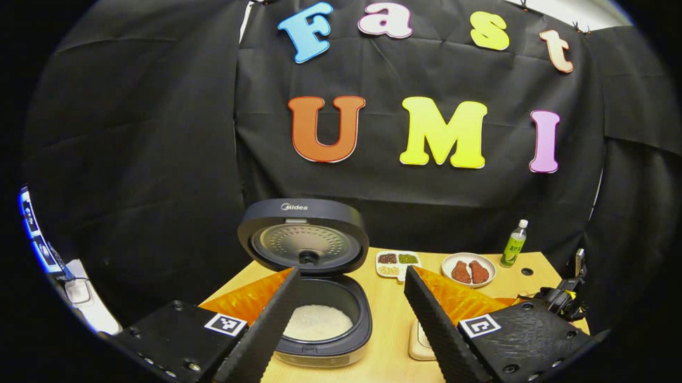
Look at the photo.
Prompt: Give the depth of the surface at (451, 196) relative to the camera. (Unit: centimeters)
Response: Approx. 79.3 centimeters

Prompt: Which of the surface at (491, 225) and the surface at (244, 251) is the camera farther from?
Response: The surface at (244, 251)

Prompt: What's the camera's distance to the surface at (213, 312)? (Unit: centimeters)
Response: Approx. 7.5 centimeters

Prompt: Say which is more distant from the camera: the surface at (549, 163) or the surface at (320, 212).
Response: The surface at (549, 163)

Prompt: The surface at (510, 157) closer than 50 centimeters to the lens? True or false?
Response: False

